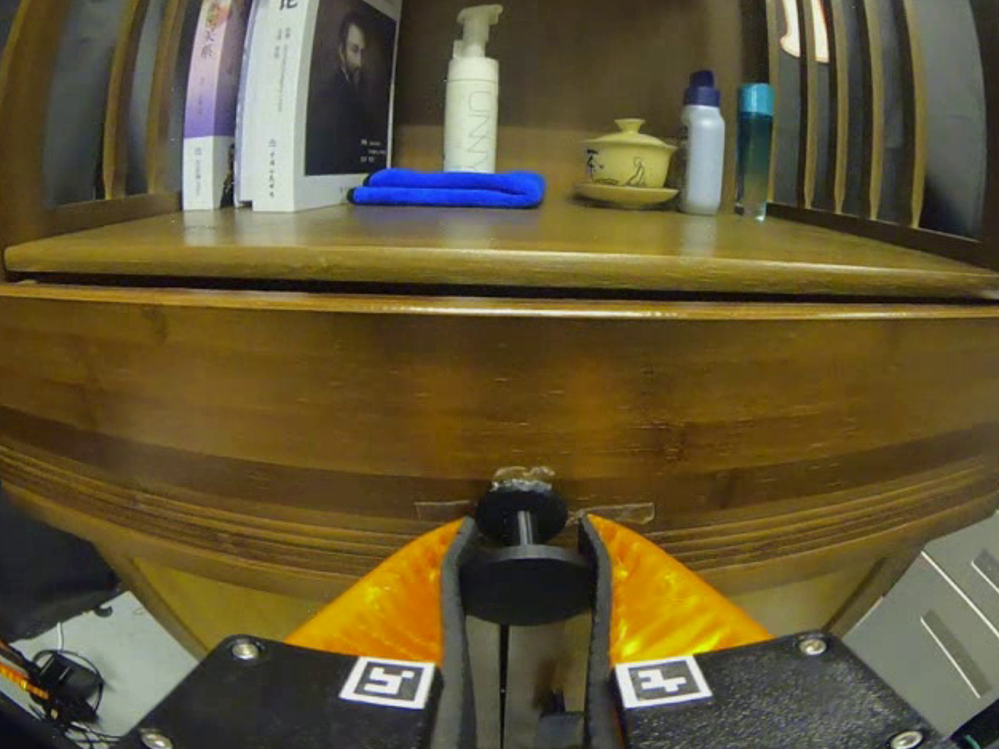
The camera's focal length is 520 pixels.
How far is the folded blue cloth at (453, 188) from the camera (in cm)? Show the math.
Actual span ≈ 13.8 cm
Edge pixels: (356, 187), (543, 190)
Apparent span = √((543 − 356)² + (190 − 187)²) = 187 px
Depth = focal length × actual span ÷ apparent span = 520 × 13.8 ÷ 187 = 38.4 cm
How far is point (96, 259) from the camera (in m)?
0.161
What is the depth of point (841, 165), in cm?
36.2
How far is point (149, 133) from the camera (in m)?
0.283
